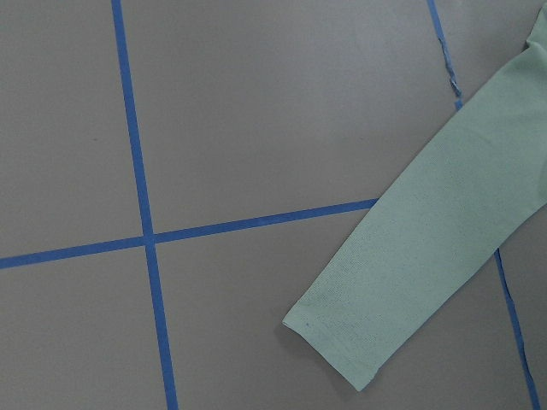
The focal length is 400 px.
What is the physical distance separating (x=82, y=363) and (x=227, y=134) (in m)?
0.272

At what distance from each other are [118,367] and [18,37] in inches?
14.09

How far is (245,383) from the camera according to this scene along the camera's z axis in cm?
40.1

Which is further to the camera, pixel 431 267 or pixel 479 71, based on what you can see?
pixel 479 71

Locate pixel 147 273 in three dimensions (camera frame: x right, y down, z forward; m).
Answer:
(-0.128, 0.067, 0.402)

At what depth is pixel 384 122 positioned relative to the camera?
48.5 centimetres

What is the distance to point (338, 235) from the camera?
1.471 ft

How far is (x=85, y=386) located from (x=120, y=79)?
313 mm

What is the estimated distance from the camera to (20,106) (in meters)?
0.406

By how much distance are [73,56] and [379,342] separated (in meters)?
0.450

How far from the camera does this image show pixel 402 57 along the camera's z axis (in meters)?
0.506

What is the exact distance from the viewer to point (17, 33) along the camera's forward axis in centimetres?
41.9

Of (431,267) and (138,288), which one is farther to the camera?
(431,267)

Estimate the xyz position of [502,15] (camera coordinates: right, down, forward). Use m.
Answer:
(0.319, -0.267, 0.551)

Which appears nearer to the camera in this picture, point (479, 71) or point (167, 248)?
point (167, 248)

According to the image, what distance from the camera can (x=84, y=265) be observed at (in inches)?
15.42

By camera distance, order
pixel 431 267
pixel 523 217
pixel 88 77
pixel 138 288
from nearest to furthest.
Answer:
1. pixel 138 288
2. pixel 88 77
3. pixel 431 267
4. pixel 523 217

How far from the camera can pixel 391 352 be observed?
43.2 cm

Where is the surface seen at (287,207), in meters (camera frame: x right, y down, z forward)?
(0.015, 0.000, 0.442)

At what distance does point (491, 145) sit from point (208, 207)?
1.203 feet

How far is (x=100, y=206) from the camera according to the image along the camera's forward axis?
1.327 feet

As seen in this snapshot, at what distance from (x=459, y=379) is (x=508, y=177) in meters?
0.256

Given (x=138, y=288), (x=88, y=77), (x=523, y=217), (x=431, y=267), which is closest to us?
(x=138, y=288)
